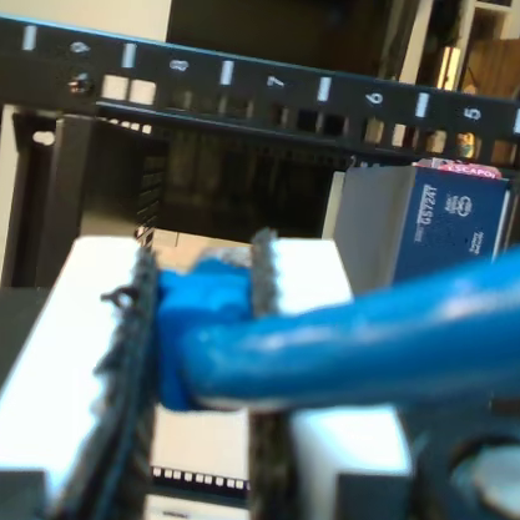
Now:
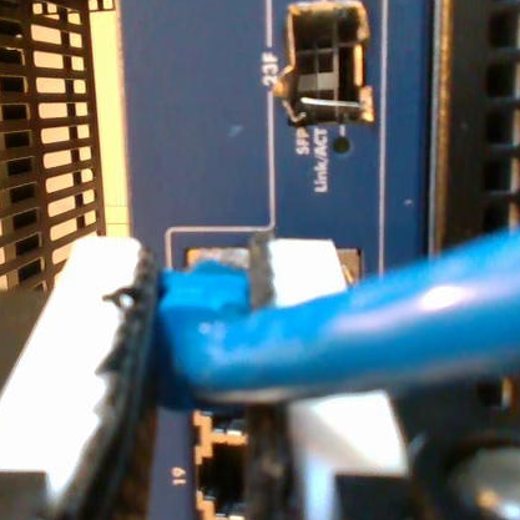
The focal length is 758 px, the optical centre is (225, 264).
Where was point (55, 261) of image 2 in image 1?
hidden
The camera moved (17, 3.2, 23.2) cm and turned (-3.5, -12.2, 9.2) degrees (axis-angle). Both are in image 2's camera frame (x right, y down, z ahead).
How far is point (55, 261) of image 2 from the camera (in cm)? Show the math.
Same point in image 1: hidden, so can't triangulate
Depth by eye ≈ 47.1 cm
